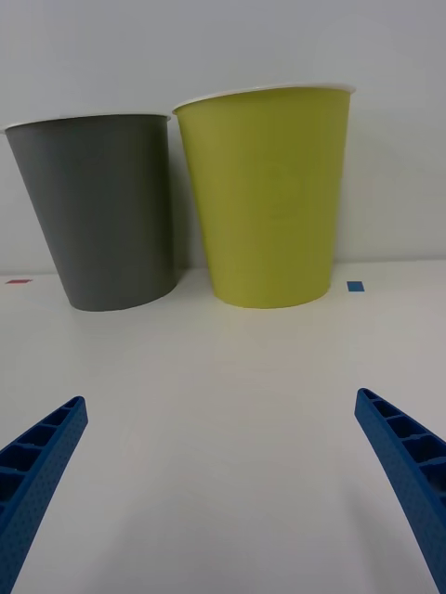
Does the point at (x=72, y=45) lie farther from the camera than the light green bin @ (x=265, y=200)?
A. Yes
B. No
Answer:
A. Yes
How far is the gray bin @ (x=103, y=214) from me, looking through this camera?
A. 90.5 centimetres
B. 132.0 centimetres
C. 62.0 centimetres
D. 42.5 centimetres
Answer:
D. 42.5 centimetres
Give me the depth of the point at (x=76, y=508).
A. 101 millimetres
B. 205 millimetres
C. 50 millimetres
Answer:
B. 205 millimetres
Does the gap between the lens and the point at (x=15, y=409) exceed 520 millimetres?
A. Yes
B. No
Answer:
B. No
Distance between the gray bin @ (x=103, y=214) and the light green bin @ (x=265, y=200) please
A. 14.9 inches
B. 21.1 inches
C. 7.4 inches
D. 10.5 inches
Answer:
C. 7.4 inches
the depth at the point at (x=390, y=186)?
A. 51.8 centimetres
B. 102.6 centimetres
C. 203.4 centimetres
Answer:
A. 51.8 centimetres
